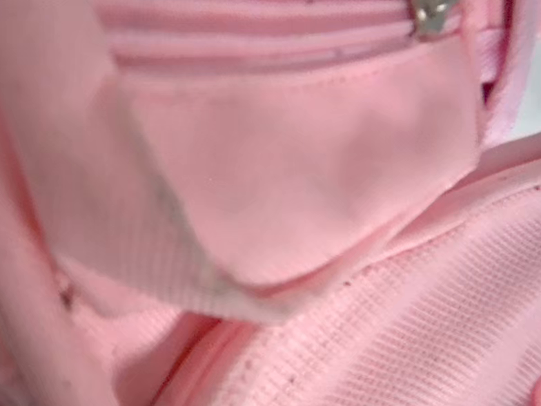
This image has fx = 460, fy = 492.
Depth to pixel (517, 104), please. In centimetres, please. 15
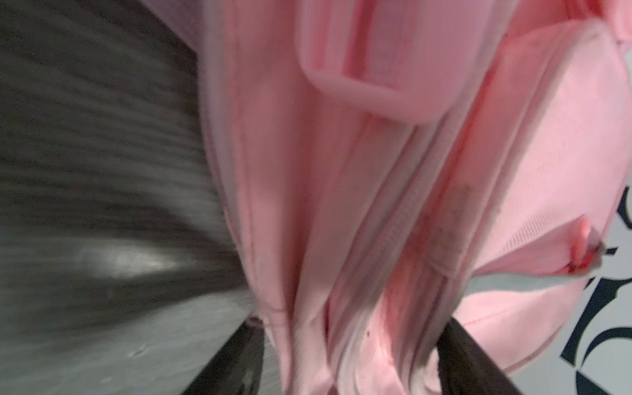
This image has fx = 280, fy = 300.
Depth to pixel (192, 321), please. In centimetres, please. 10
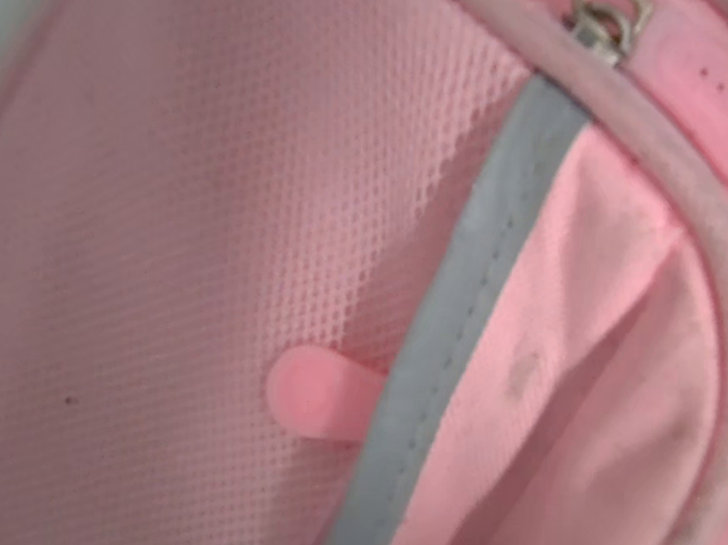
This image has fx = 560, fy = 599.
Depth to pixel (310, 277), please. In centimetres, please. 8
